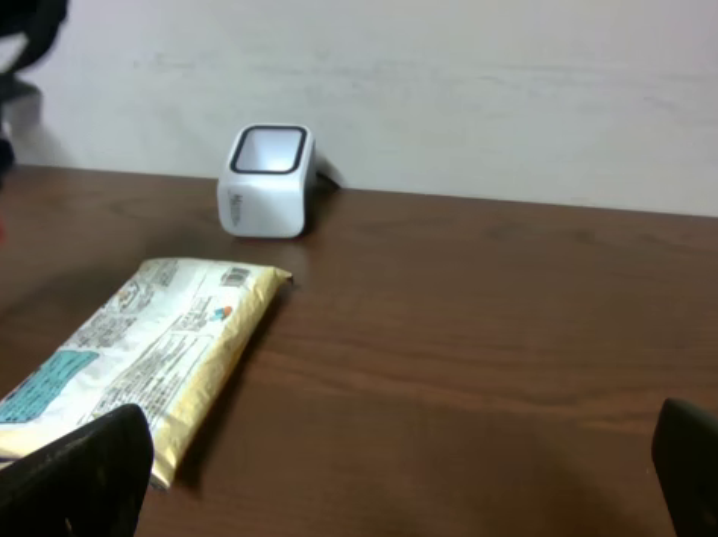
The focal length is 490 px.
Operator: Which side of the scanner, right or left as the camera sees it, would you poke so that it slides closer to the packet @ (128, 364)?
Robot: Right
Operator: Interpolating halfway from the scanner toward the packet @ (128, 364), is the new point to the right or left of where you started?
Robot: Left
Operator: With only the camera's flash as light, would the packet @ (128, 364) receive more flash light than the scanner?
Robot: Yes
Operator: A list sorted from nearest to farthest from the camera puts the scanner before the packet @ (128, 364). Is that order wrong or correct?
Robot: Wrong
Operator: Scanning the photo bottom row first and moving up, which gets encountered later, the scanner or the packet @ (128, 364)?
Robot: The scanner
